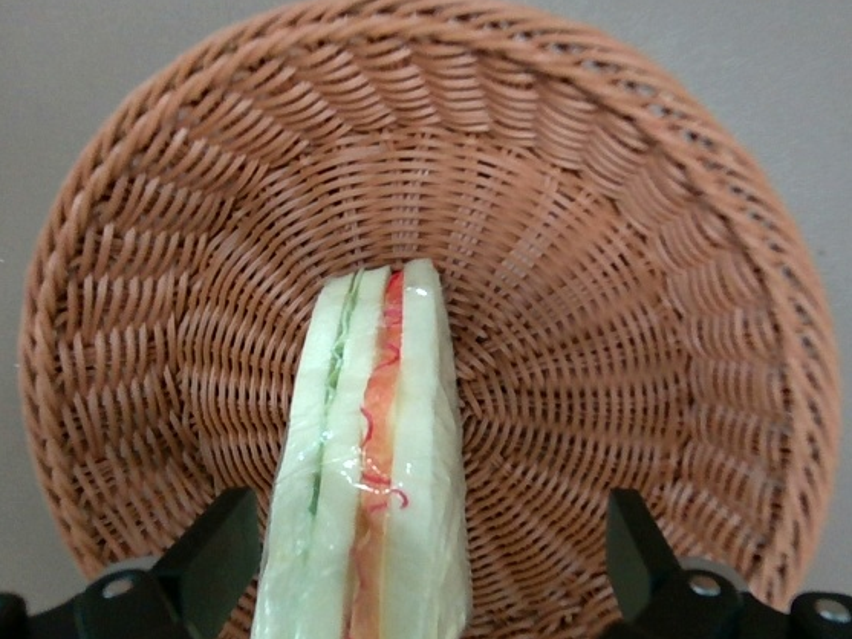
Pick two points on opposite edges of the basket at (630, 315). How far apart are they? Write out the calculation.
Physical span ≈ 27.9 cm
Opposite edges: (44, 227), (839, 421)
Apparent span = √((839 - 44)² + (421 - 227)²) = 818 px
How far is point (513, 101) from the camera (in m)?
0.20
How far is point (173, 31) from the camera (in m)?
0.25
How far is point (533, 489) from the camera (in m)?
0.25
